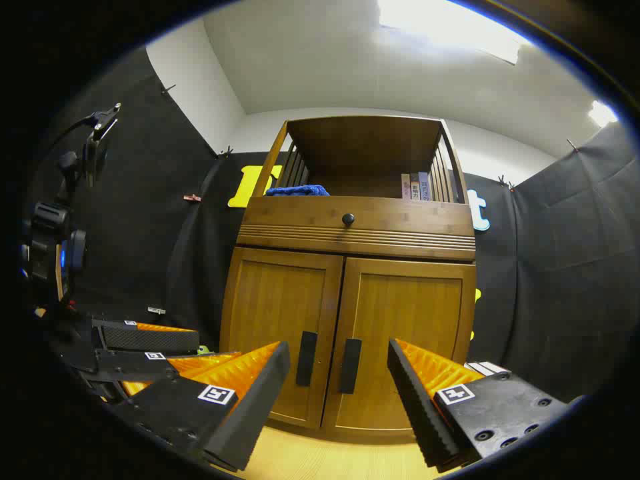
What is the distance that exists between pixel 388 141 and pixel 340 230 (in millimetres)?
565

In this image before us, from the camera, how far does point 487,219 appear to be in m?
0.94

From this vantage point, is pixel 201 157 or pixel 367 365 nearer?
pixel 367 365

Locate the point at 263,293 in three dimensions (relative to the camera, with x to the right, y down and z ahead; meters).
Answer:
(-0.125, 0.132, 0.445)

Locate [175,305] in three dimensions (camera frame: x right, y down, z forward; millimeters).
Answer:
(-740, 361, 855)

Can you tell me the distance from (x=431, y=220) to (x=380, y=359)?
13.57 inches

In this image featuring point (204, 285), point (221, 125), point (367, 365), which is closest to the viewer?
point (367, 365)

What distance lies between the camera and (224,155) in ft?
4.25

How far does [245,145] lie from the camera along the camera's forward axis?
189.8 cm

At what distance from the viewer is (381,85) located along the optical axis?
5.080ft

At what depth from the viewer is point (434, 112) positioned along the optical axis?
5.594ft

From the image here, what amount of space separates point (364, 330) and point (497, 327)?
3.113 feet

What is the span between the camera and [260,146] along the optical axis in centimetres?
184.0

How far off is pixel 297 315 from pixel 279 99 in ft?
8.40

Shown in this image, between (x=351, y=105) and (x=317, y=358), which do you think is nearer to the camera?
(x=317, y=358)

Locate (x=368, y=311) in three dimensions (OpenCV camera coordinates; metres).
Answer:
(0.091, 0.156, 0.381)

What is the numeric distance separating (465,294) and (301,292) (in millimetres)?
334

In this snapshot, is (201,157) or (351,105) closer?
(201,157)

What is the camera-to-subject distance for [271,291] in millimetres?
444

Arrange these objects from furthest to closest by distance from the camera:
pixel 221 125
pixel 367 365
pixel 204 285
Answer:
1. pixel 221 125
2. pixel 204 285
3. pixel 367 365

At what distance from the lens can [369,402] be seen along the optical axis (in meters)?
0.31

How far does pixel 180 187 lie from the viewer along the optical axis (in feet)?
3.17

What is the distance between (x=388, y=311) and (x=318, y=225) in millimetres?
254
